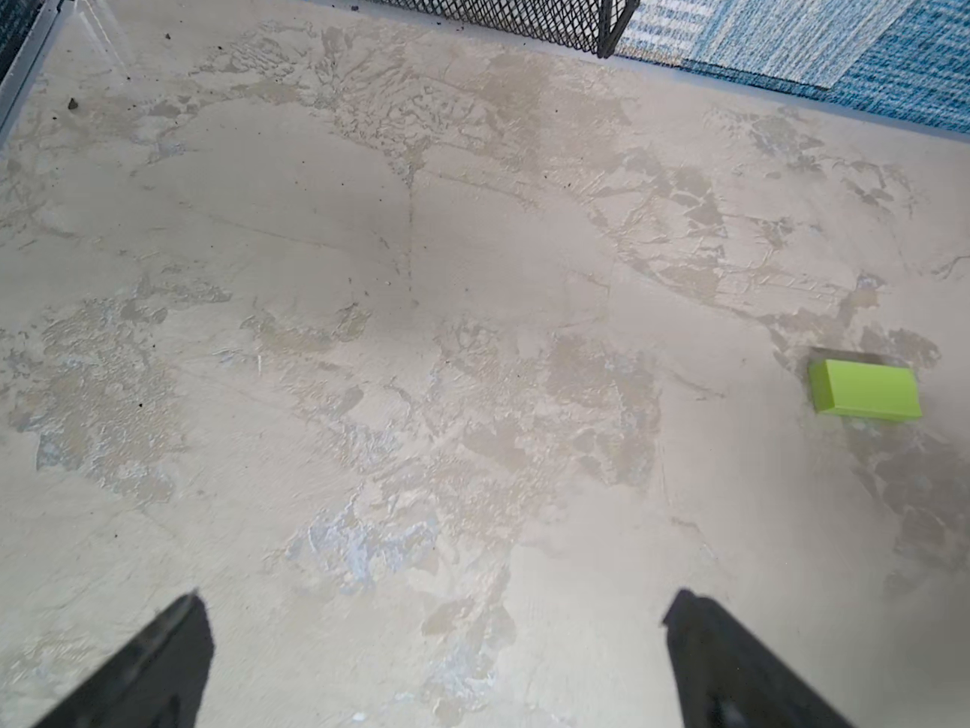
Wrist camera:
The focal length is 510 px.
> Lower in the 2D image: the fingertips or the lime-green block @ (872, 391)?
the fingertips
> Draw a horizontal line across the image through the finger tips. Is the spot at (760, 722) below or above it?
below
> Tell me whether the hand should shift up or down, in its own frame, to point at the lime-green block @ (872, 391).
down
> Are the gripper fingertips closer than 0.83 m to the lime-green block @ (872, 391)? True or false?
true
